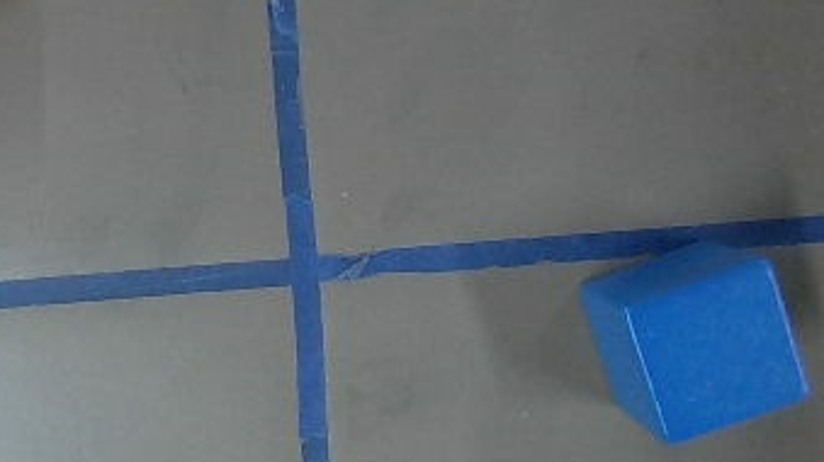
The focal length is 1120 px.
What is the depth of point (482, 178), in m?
0.399
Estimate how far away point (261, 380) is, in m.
0.409
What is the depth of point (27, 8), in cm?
38.9
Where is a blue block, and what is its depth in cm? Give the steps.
Location: (691, 327)
Opposite edges: (605, 371), (783, 311)
Span in the image = sqrt((783 - 605)**2 + (371 - 311)**2) = 188 px
True span ~ 6.3 cm
Distance from the camera = focal length * true span / span in the image = 1120 * 6.3 / 188 = 37.5 cm
